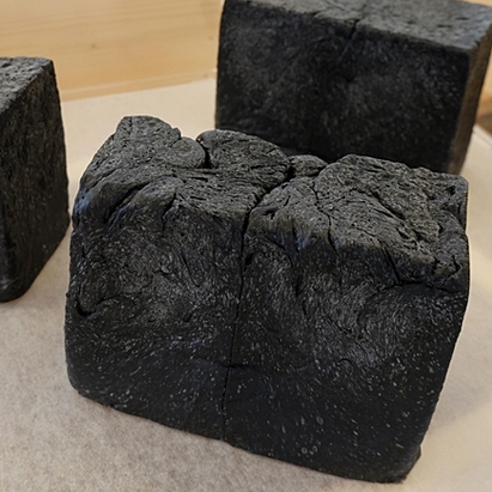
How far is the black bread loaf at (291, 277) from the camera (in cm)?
36.8
